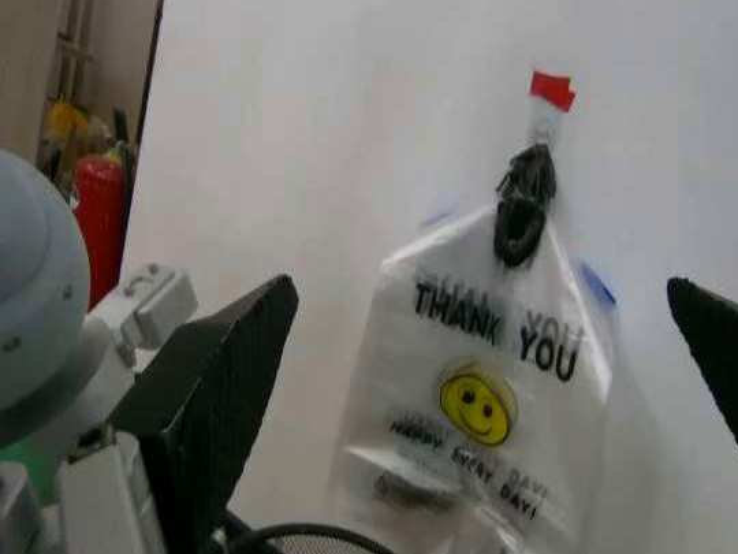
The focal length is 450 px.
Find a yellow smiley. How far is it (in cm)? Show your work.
Pixel: (479, 401)
Edge pixels: (443, 379), (512, 425)
Size in pixels = sqrt((512 - 443)^2 + (425 - 379)^2) = 83 px
Real size ≈ 10.5 cm
Depth = focal length * real size / size in pixels = 450 * 10.5 / 83 = 56.9 cm
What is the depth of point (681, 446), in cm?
52.4
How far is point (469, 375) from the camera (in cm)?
60.2
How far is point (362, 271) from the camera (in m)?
0.695
